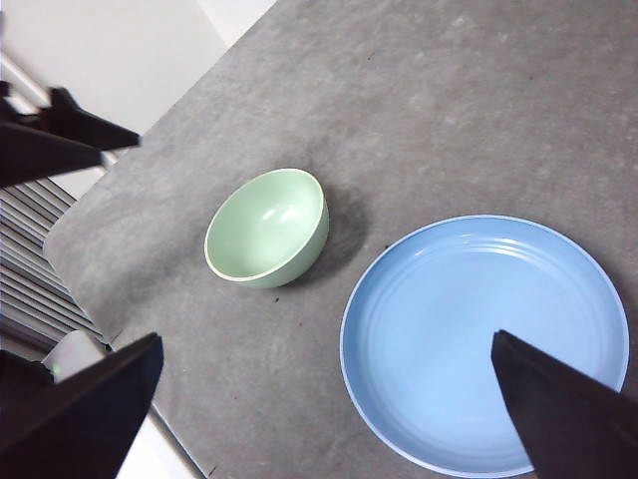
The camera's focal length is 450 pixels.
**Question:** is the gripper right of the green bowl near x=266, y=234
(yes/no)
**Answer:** yes

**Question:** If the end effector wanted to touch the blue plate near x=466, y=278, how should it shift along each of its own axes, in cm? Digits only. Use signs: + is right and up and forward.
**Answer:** (11.4, -9.3, 22.9)

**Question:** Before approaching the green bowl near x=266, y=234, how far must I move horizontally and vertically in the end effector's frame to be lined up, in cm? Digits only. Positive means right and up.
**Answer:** (-6.9, -10.8)

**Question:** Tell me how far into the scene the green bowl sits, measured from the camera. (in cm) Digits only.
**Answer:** 51.0

